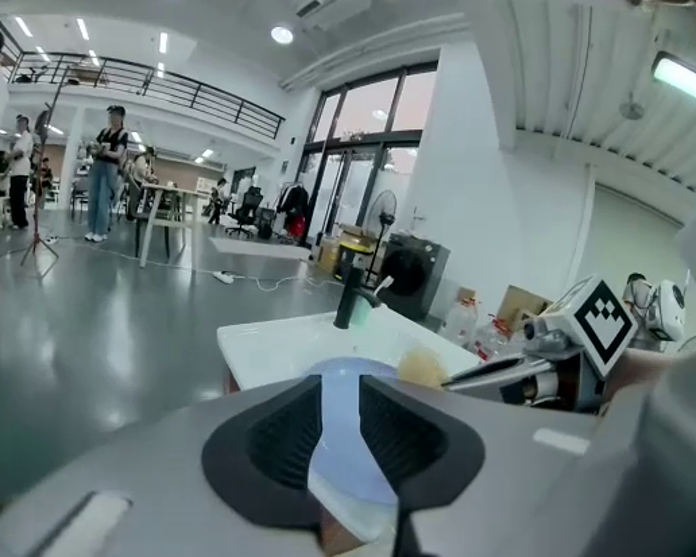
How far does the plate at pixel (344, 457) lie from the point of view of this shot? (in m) 0.19 m
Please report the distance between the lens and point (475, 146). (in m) 2.13 m
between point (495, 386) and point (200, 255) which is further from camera point (200, 255)
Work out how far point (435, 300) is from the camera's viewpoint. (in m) 2.55 m
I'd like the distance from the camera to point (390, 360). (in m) 0.47 m
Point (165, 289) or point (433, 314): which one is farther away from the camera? point (433, 314)
